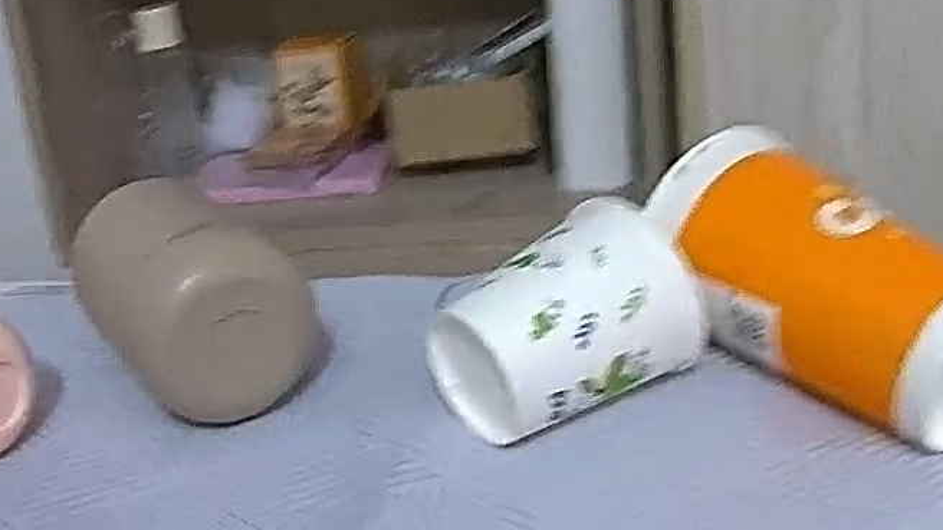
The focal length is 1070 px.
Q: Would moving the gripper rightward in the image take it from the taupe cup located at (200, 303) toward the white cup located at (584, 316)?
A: Yes
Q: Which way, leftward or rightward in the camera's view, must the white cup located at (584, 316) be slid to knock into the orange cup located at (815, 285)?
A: Rightward
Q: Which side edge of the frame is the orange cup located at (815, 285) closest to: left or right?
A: Right
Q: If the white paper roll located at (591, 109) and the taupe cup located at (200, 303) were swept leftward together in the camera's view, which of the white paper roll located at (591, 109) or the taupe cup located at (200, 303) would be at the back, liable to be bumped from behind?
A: The white paper roll
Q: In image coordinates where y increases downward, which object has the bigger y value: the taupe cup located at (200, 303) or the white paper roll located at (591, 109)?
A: The taupe cup
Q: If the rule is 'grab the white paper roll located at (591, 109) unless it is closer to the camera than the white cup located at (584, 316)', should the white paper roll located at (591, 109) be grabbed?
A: Yes
